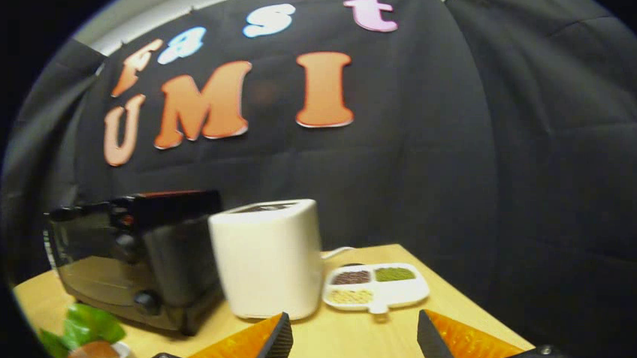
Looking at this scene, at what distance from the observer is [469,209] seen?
0.619 m

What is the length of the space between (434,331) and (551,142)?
652mm

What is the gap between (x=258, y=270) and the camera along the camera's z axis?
0.257 metres

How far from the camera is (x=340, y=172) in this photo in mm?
674

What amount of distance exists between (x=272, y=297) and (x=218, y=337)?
9.0 cm

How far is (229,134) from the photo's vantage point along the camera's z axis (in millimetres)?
692

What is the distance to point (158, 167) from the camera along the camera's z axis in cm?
70.4

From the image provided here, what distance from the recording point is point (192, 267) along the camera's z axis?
25.9 centimetres

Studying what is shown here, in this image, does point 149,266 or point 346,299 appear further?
point 346,299

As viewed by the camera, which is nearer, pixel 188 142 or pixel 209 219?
pixel 209 219

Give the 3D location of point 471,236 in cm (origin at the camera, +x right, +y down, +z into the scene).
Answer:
(45.3, 18.2, 61.1)

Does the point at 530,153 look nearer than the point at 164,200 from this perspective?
No

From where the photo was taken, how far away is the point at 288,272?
0.845 ft

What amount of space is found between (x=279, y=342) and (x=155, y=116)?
912 millimetres

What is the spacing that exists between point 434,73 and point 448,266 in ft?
2.296

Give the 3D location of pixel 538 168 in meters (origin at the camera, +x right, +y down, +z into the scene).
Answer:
(0.571, -0.064, 0.459)

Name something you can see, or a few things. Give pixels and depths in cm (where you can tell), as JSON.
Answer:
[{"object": "white divided dish", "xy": [376, 287], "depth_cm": 28.1}, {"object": "black toaster oven", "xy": [134, 266]}, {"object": "white slot toaster", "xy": [267, 258], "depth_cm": 25.8}, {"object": "food", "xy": [90, 350]}]

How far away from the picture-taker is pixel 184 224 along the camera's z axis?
0.272 meters
